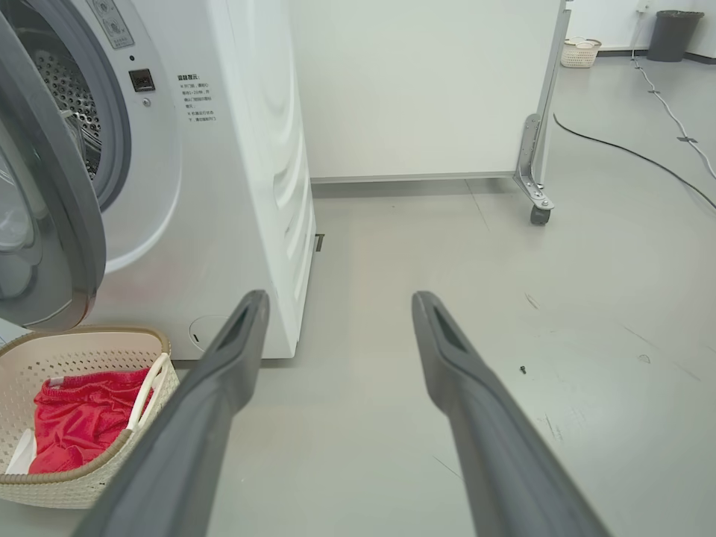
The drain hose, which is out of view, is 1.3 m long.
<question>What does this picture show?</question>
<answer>A gripper's two grey fingers reach over a pale grey floor, with an open front-loading washing machine and a basket of red clothing on the left and a white panel on a wheeled stand behind.</answer>
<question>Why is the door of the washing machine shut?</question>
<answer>It isn't shut; the washing machine's door is open.</answer>
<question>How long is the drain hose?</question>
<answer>1.3 m</answer>
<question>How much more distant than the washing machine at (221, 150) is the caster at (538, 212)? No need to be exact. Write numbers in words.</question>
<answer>Fifty-nine centimetres</answer>
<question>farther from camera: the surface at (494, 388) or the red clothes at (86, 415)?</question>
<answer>The red clothes at (86, 415)</answer>
